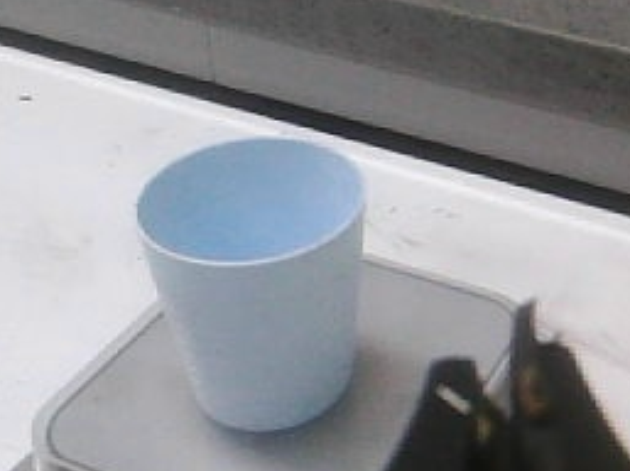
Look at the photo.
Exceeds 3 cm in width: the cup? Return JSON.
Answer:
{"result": true}
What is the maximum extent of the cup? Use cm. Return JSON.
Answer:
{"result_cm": 10.2}
